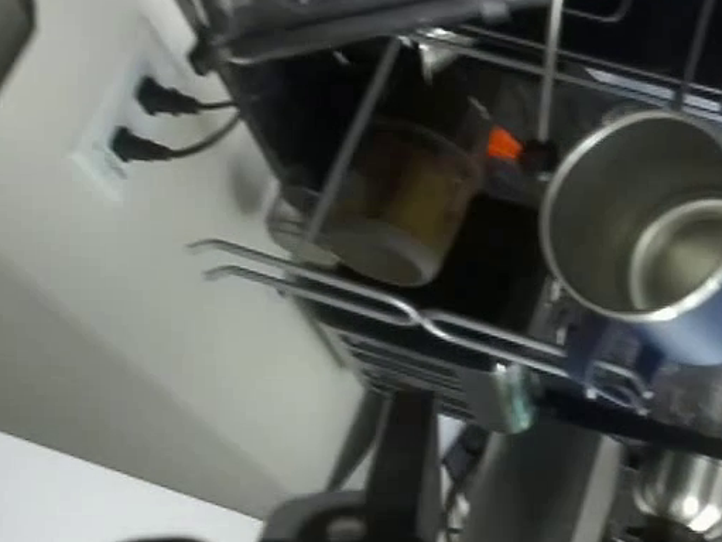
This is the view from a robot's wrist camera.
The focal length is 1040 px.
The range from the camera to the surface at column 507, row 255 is 1104 millimetres.
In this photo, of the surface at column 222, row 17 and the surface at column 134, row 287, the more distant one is the surface at column 134, row 287.
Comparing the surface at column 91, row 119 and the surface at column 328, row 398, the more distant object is the surface at column 328, row 398.
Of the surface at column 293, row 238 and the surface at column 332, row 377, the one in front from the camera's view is the surface at column 293, row 238.
